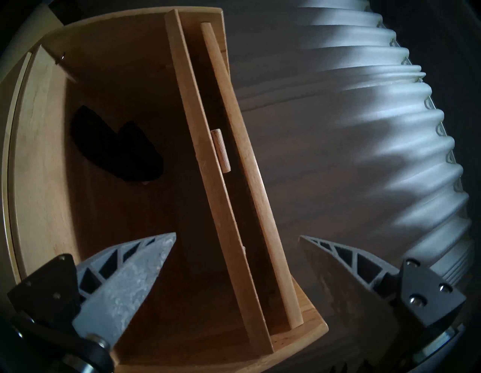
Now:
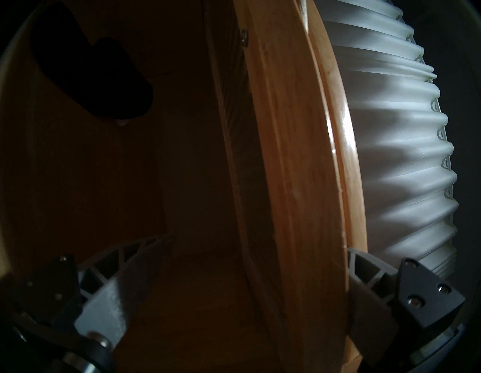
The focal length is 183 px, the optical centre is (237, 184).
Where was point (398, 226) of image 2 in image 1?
[410, 230]
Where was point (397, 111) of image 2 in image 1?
[388, 120]
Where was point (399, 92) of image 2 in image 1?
[388, 99]
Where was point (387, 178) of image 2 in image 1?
[390, 186]
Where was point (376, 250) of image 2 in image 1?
[391, 257]
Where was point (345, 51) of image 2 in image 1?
[330, 74]
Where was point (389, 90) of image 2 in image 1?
[378, 100]
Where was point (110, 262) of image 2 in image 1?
on the gripper
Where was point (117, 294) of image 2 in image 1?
on the gripper
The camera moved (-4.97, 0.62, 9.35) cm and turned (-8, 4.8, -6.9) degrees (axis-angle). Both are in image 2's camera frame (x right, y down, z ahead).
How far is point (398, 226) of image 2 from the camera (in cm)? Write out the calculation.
In image 1: (410, 230)
Lens distortion: too large to triangulate
Depth ≈ 107.1 cm
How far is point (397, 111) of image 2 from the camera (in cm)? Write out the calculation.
In image 1: (388, 120)
Lens distortion: too large to triangulate
Depth ≈ 104.4 cm
